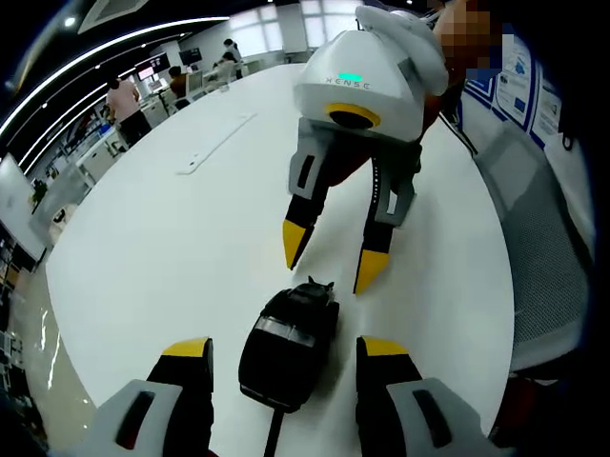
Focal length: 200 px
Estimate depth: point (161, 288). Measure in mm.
214 millimetres

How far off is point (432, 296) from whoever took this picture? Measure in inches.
6.6 inches

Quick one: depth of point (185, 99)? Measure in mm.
2143 millimetres

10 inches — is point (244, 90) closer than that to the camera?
no

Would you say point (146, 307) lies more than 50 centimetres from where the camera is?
no

